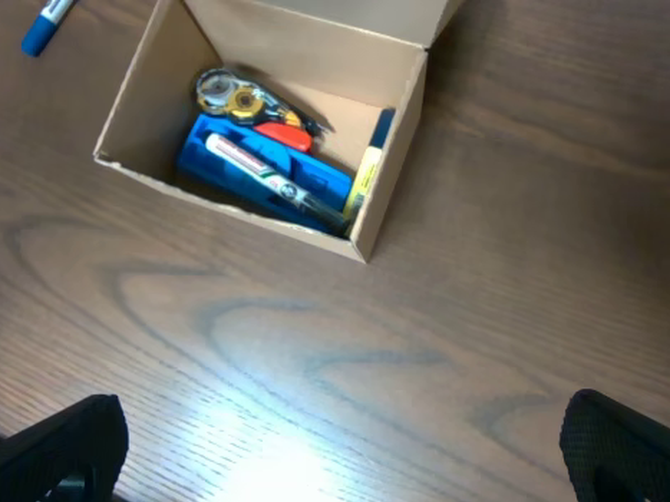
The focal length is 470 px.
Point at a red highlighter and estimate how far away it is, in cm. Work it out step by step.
Position in the image: (290, 135)
Opposite edges: (265, 123), (311, 145)
Apparent span = sqrt((311 - 265)**2 + (145 - 123)**2) = 51 px
True span ~ 4.2 cm
Distance from the camera = focal length * true span / apparent span = 470 * 4.2 / 51 = 38.7 cm
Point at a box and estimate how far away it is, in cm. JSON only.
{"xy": [332, 50], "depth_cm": 33.9}
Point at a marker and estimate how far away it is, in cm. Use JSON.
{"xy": [45, 26], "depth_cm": 43.9}
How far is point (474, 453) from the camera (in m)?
0.348
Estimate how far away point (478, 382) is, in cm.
35.5
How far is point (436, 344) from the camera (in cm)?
36.3
